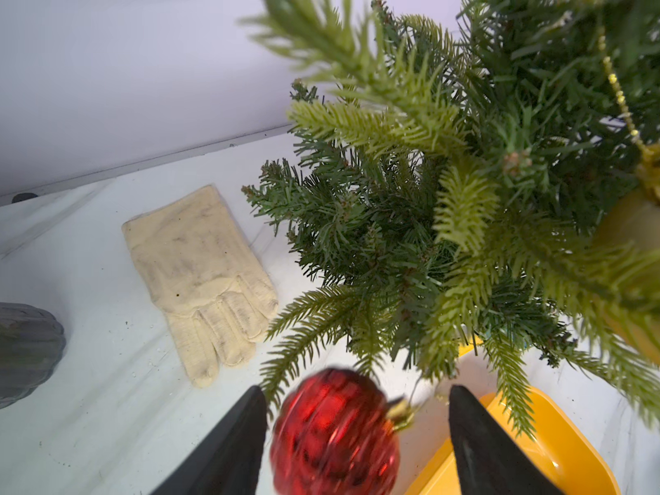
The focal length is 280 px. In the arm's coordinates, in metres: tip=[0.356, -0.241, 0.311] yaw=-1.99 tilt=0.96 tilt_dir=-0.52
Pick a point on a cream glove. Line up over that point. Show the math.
Cream glove: at (196, 263)
Spot straight below the gripper: (330, 400)
Gap right in the image ≈ -0.195 m
Gap up in the image ≈ 0.157 m
Image right, in the arm's axes = (cos(yaw), sin(yaw)) = (cos(-1.99), sin(-1.99)) = (-0.407, -0.913)
Image up, in the arm's axes = (-sin(yaw), cos(yaw)) = (0.913, -0.407)
Move = gap right · image right + gap up · image up = -0.195 · (-0.407, -0.913) + 0.157 · (0.913, -0.407) = (0.223, 0.114) m
New position = tip + move = (0.356, -0.241) + (0.223, 0.114) = (0.579, -0.127) m
Distance to move = √(0.223² + 0.114²) = 0.250 m
Lined up to begin with (within 0.02 m)? 0.250 ≥ 0.02, so no
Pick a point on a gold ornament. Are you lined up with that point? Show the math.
Gold ornament: at (647, 222)
Spot straight below the gripper: (330, 400)
Gap right in the image ≈ 0.068 m
Gap up in the image ≈ 0.039 m
Image right, in the arm's axes = (cos(yaw), sin(yaw)) = (cos(-1.99), sin(-1.99)) = (-0.407, -0.913)
Image up, in the arm's axes = (-sin(yaw), cos(yaw)) = (0.913, -0.407)
Move = gap right · image right + gap up · image up = 0.068 · (-0.407, -0.913) + 0.039 · (0.913, -0.407) = (0.008, -0.078) m
New position = tip + move = (0.356, -0.241) + (0.008, -0.078) = (0.364, -0.319) m
Distance to move = √(0.008² + (-0.078)²) = 0.078 m
Lined up (within 0.02 m)? 0.078 ≥ 0.02, so no
